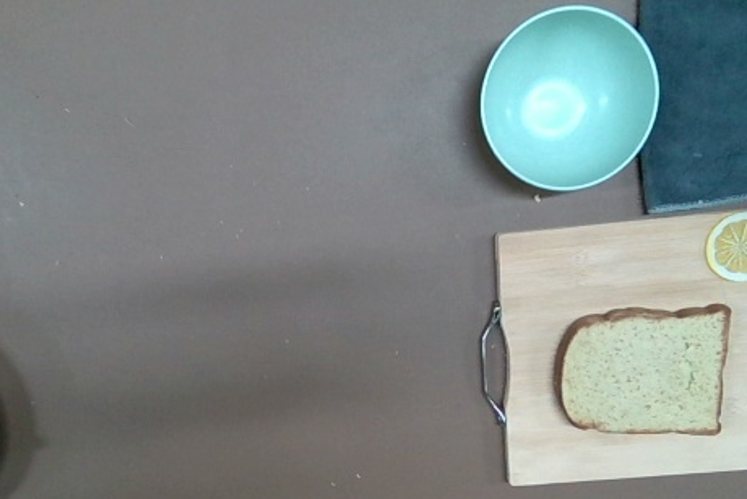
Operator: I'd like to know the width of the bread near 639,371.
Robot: 14.4 cm
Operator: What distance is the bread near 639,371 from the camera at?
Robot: 55.3 cm
